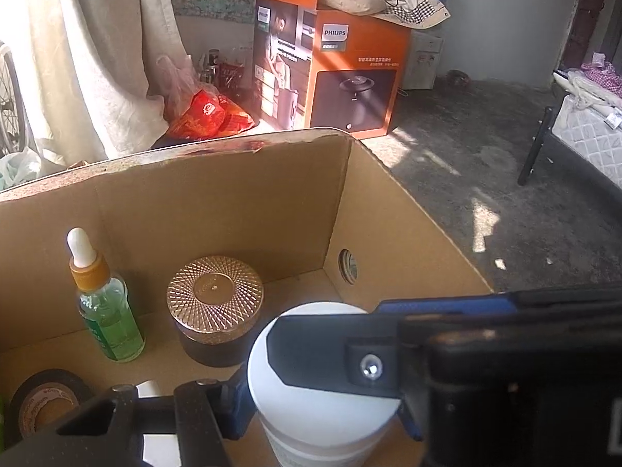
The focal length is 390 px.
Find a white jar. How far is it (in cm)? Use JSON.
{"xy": [312, 444], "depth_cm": 10.6}
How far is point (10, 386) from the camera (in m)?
0.191
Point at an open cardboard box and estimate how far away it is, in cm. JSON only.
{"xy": [219, 212], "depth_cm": 22.4}
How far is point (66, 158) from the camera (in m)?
0.973
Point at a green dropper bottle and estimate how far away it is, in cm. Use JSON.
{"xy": [109, 310], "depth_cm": 19.4}
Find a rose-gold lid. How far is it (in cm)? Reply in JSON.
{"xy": [214, 295], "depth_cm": 21.9}
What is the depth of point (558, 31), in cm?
239.7
